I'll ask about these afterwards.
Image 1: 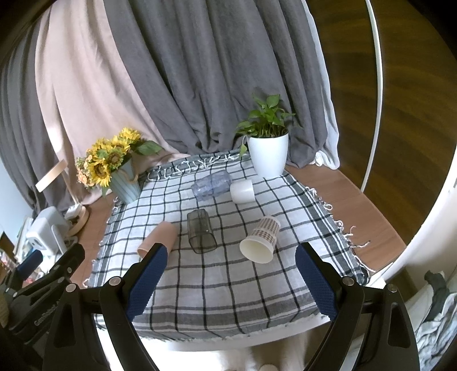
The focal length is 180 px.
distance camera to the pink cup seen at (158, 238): 38.5cm
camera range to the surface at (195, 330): 26.4cm
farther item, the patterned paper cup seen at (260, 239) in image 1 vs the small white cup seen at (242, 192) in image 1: The small white cup
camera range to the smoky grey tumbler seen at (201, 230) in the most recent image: 44.0cm
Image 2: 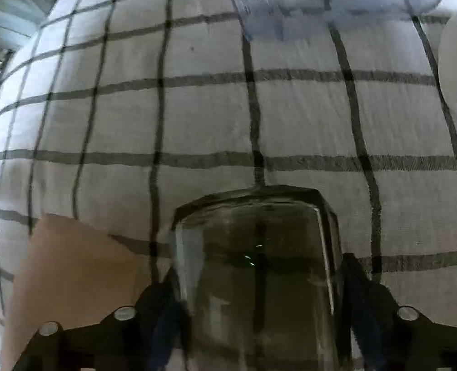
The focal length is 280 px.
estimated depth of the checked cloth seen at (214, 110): 15.4cm
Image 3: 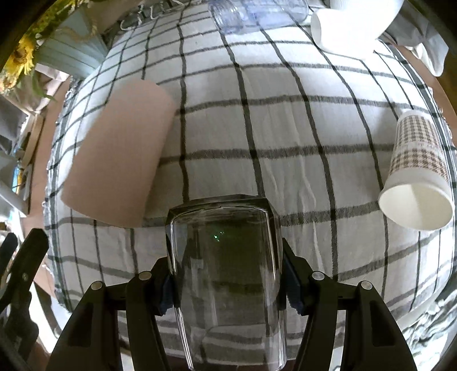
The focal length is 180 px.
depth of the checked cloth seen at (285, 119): 13.5cm
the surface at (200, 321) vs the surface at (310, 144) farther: The surface at (310, 144)
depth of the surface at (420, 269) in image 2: 11.1cm
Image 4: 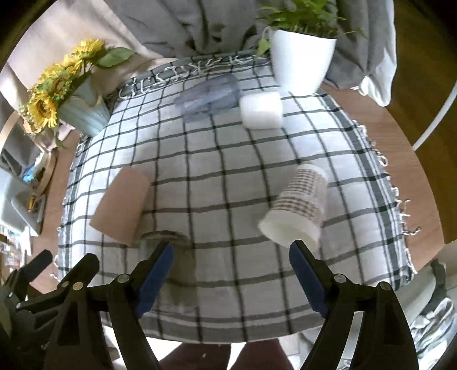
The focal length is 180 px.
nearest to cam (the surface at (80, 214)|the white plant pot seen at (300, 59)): The white plant pot seen at (300, 59)
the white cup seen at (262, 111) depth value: 24.7cm
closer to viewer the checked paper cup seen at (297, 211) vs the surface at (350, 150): The checked paper cup seen at (297, 211)
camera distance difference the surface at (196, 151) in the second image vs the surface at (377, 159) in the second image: 2.5cm
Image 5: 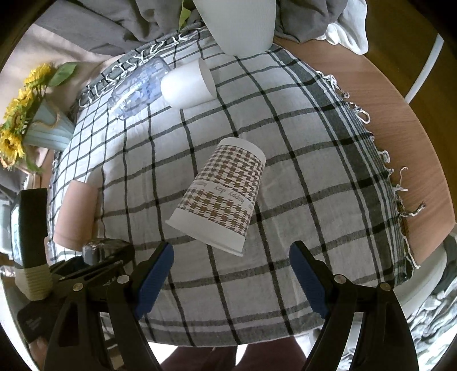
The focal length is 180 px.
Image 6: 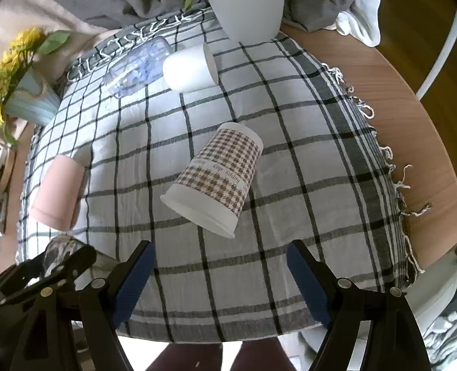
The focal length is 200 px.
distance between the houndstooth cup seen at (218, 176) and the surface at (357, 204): 15.4cm
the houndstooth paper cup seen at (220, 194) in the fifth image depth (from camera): 13.0cm
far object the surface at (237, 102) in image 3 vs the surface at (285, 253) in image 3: The surface at (237, 102) in image 3
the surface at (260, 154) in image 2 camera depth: 14.3cm
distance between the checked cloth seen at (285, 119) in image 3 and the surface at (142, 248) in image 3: 17.0cm
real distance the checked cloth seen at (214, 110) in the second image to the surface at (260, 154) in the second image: 3.7cm
